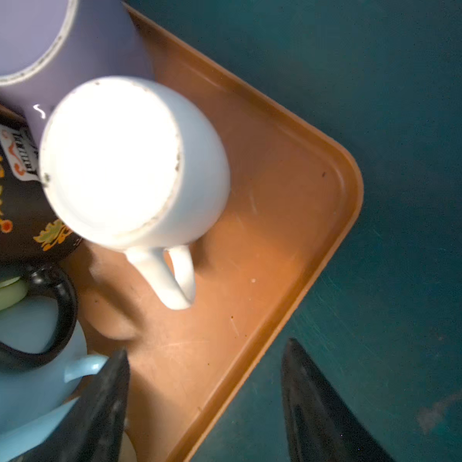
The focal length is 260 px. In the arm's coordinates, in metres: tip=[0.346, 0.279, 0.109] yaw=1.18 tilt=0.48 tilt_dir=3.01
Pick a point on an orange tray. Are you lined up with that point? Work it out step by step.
Orange tray: at (262, 255)
Where the gripper would land: (211, 290)
Gap right in the picture: about 0.035 m
Gap up in the picture: about 0.025 m
Picture right, in the arm's axes = (cos(yaw), sin(yaw)) = (cos(1.18), sin(1.18)) = (0.381, 0.925)
Picture up, in the arm's axes = (-sin(yaw), cos(yaw)) = (-0.925, 0.381)
Move = gap right * picture right + gap up * picture up = 0.035 * (0.381, 0.925) + 0.025 * (-0.925, 0.381) = (-0.010, 0.042) m
Target = tip + move = (0.346, 0.279) + (-0.010, 0.042) = (0.336, 0.321) m
Distance to move = sqrt((-0.010)^2 + 0.042^2) = 0.043 m
Lined up (within 0.02 m)? 0.043 >= 0.02, so no
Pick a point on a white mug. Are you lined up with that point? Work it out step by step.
White mug: at (136, 170)
Where the gripper would land: (211, 290)
Gap right in the picture: about -0.018 m
Gap up in the picture: about 0.065 m
Picture right, in the arm's axes = (cos(yaw), sin(yaw)) = (cos(1.18), sin(1.18)) = (0.381, 0.925)
Picture up, in the arm's axes = (-sin(yaw), cos(yaw)) = (-0.925, 0.381)
Move = gap right * picture right + gap up * picture up = -0.018 * (0.381, 0.925) + 0.065 * (-0.925, 0.381) = (-0.067, 0.008) m
Target = tip + move = (0.346, 0.279) + (-0.067, 0.008) = (0.279, 0.287) m
Distance to move = sqrt((-0.067)^2 + 0.008^2) = 0.067 m
Lined up (within 0.02 m)? 0.067 >= 0.02, so no
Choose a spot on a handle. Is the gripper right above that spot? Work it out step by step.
Handle: at (172, 286)
Where the gripper would land: (211, 290)
Gap right in the picture: about -0.015 m
Gap up in the picture: about 0.019 m
Picture right, in the arm's axes = (cos(yaw), sin(yaw)) = (cos(1.18), sin(1.18)) = (0.381, 0.925)
Picture up, in the arm's axes = (-sin(yaw), cos(yaw)) = (-0.925, 0.381)
Move = gap right * picture right + gap up * picture up = -0.015 * (0.381, 0.925) + 0.019 * (-0.925, 0.381) = (-0.023, -0.007) m
Target = tip + move = (0.346, 0.279) + (-0.023, -0.007) = (0.323, 0.272) m
Distance to move = sqrt((-0.023)^2 + (-0.007)^2) = 0.024 m
Lined up (within 0.02 m)? 0.024 >= 0.02, so no
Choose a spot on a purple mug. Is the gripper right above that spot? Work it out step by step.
Purple mug: at (28, 50)
Where the gripper would land: (211, 290)
Gap right in the picture: about -0.074 m
Gap up in the picture: about 0.116 m
Picture right, in the arm's axes = (cos(yaw), sin(yaw)) = (cos(1.18), sin(1.18)) = (0.381, 0.925)
Picture up, in the arm's axes = (-sin(yaw), cos(yaw)) = (-0.925, 0.381)
Move = gap right * picture right + gap up * picture up = -0.074 * (0.381, 0.925) + 0.116 * (-0.925, 0.381) = (-0.135, -0.024) m
Target = tip + move = (0.346, 0.279) + (-0.135, -0.024) = (0.211, 0.255) m
Distance to move = sqrt((-0.135)^2 + (-0.024)^2) = 0.137 m
Lined up (within 0.02 m)? 0.137 >= 0.02, so no
